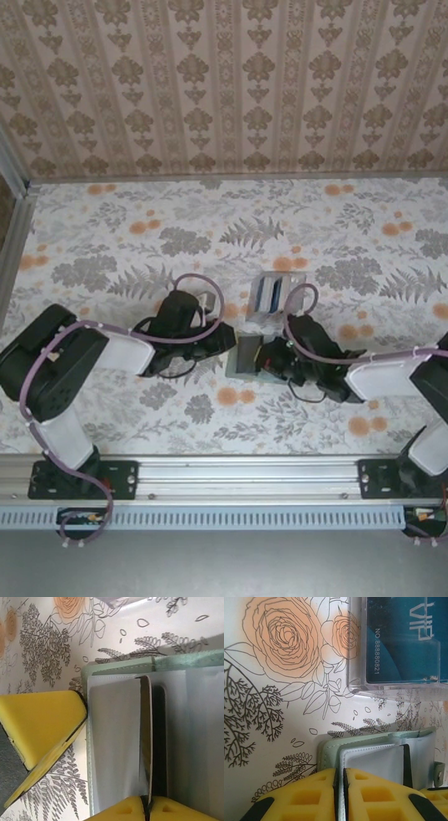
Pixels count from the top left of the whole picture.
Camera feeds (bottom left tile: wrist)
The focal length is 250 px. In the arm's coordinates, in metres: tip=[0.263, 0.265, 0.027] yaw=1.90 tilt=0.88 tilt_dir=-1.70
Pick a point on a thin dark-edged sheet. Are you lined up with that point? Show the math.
Thin dark-edged sheet: pixel (146, 734)
Going straight down, the gripper lands at: (164, 800)
Error right in the picture ~ -0.002 m
Error up in the picture ~ 0.028 m
Picture right, in the arm's axes = (cos(yaw), sin(yaw)) = (cos(1.90), sin(1.90)) = (-0.323, 0.946)
Picture up, in the arm's axes = (-sin(yaw), cos(yaw)) = (-0.946, -0.323)
Move = error right * picture right + error up * picture up = -0.002 * (-0.323, 0.946) + 0.028 * (-0.946, -0.323) = (-0.026, -0.011) m
Goal = tip + move = (0.263, 0.265) + (-0.026, -0.011) = (0.237, 0.254) m
Length of the move = sqrt((-0.026)**2 + (-0.011)**2) = 0.028 m
Lined up (within 0.02 m)? 0.028 >= 0.02, so no
